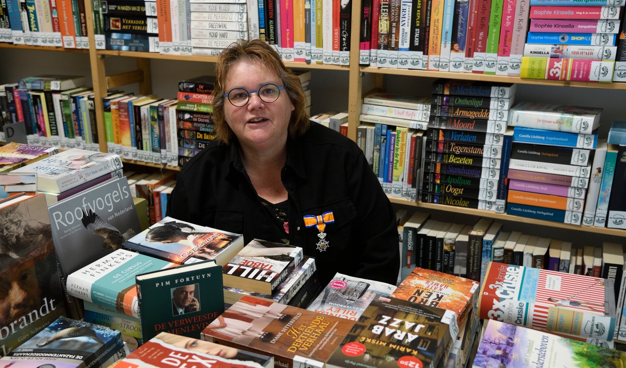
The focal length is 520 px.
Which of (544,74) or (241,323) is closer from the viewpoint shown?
(241,323)

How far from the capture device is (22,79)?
338cm

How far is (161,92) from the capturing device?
3.13 meters

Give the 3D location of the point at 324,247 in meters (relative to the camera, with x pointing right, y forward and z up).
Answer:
(0.04, 1.71, -0.21)

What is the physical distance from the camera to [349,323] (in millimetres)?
981

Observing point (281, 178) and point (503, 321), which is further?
point (281, 178)

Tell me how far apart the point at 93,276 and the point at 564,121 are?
5.67 feet

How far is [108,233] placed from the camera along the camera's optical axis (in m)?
1.40

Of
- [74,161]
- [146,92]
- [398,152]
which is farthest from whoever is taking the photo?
[146,92]

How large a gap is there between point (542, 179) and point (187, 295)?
1.60 metres

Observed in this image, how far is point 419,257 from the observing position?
2.39 m

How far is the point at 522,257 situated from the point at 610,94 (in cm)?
82

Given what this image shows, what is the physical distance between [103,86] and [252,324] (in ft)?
7.39

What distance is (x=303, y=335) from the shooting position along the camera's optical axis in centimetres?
94

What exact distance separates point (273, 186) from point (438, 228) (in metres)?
0.98

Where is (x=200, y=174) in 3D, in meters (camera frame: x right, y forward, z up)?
(-0.38, 1.75, 0.03)

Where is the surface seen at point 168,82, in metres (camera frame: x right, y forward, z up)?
(-0.86, 3.09, 0.61)

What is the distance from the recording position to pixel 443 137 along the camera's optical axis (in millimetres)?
2203

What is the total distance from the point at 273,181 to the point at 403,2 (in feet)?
3.07

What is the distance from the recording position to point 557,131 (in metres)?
2.00

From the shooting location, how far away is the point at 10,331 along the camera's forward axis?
1046mm

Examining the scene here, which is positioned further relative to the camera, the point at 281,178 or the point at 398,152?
the point at 398,152

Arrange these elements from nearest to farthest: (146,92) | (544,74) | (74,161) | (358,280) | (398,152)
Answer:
(358,280)
(74,161)
(544,74)
(398,152)
(146,92)
